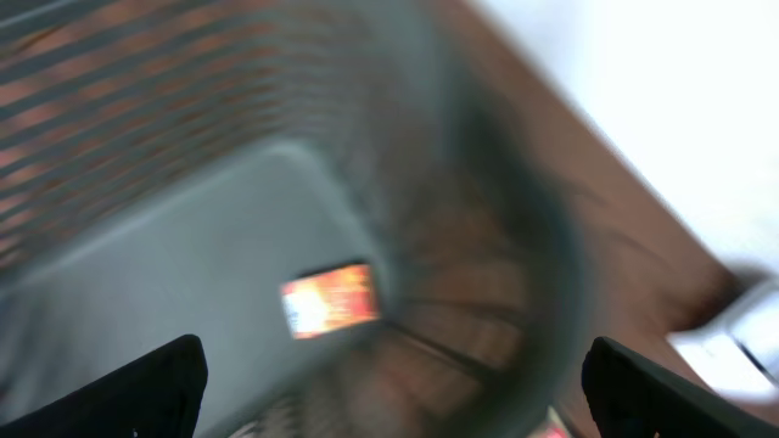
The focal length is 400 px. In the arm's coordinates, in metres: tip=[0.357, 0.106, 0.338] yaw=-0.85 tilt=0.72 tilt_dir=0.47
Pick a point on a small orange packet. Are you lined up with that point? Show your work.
Small orange packet: pixel (329, 302)
Where the gripper would land if lowered vertically: (323, 324)
Offset right in the image ≈ 0.006 m
Offset up in the image ≈ 0.022 m
Image right, in the arm's axes = (cos(yaw), sin(yaw)) = (cos(-0.85), sin(-0.85)) = (0.660, -0.751)
Image up, in the arm's axes = (-sin(yaw), cos(yaw)) = (0.751, 0.660)
Move = offset right × image right + offset up × image up = 0.006 × (0.660, -0.751) + 0.022 × (0.751, 0.660) = (0.020, 0.010) m
Target = tip + move = (0.357, 0.106) + (0.020, 0.010) = (0.377, 0.116) m
Length of the move = √(0.020² + 0.010²) = 0.022 m
Lined up (within 0.02 m)? 0.022 ≥ 0.02, so no
